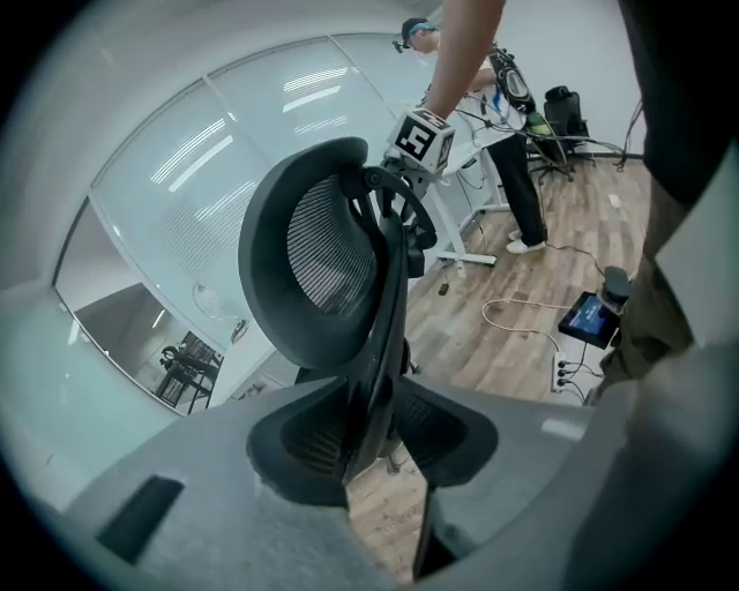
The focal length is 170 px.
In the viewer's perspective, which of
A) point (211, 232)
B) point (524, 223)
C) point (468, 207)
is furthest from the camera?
point (468, 207)

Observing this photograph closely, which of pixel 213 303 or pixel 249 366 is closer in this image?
pixel 249 366

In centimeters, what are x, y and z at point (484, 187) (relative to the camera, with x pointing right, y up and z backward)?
(128.9, 120.4, -157.4)

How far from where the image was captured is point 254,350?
0.68m

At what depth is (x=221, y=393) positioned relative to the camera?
561 millimetres

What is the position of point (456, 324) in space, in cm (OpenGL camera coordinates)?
(56.4, -19.9, -105.4)

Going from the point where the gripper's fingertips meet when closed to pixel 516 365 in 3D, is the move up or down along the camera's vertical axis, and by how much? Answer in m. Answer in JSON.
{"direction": "down", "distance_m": 0.298}

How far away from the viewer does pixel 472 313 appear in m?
1.03

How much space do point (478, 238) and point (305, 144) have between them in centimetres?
163.7

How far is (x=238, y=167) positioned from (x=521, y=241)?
196.1cm

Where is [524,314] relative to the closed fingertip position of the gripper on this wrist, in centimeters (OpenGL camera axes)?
(87.9, -6.3, -69.2)

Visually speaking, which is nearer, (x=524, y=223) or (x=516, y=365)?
(x=516, y=365)

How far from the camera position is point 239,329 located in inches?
37.19

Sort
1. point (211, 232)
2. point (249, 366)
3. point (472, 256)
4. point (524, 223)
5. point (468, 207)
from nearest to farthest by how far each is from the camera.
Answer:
point (249, 366)
point (211, 232)
point (524, 223)
point (472, 256)
point (468, 207)

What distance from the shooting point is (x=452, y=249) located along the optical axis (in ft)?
5.00

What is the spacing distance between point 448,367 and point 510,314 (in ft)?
1.60

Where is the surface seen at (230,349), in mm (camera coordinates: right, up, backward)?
(-867, -343, -891)

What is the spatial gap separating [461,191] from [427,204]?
54.5cm

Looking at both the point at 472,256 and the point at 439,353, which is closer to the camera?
the point at 439,353

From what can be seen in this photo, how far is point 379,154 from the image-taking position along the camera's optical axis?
107.8 centimetres

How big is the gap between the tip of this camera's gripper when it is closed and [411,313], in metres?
1.30

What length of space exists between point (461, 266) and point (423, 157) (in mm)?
1350

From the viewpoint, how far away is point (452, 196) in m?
1.44

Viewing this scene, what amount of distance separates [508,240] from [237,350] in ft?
6.96

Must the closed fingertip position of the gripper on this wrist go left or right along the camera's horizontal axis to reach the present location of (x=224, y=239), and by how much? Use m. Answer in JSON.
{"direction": "left", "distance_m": 0.860}

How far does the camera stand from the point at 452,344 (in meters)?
0.98

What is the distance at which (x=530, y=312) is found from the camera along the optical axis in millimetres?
786
